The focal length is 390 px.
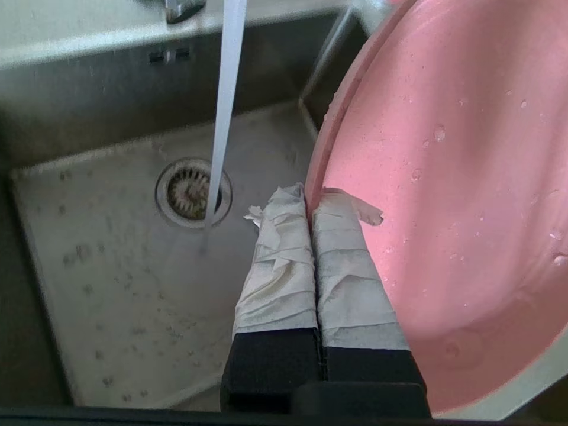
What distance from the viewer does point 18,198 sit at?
51.3 centimetres

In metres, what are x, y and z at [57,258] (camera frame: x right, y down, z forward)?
(-0.309, 0.062, 0.506)

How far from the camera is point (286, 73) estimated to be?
0.61m

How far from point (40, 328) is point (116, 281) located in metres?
0.10

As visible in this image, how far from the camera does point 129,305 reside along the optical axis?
517 millimetres

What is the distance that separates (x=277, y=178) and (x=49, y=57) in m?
0.36

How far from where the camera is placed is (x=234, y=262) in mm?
580

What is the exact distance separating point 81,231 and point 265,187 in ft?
0.93

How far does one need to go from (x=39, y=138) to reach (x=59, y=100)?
0.08 metres

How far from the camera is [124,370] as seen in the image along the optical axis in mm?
489

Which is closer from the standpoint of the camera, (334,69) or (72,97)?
(72,97)

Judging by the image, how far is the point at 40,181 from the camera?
0.53 m

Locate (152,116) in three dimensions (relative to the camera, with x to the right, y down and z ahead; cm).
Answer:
(-19.3, -14.1, 55.6)

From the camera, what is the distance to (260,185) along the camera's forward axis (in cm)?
63.0

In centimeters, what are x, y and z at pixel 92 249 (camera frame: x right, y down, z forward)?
(-26.9, 5.1, 52.5)

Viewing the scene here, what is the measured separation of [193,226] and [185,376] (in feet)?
0.70

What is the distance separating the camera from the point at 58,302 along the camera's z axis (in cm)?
49.0

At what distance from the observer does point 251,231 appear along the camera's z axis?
601 millimetres

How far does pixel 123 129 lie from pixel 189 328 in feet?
0.99
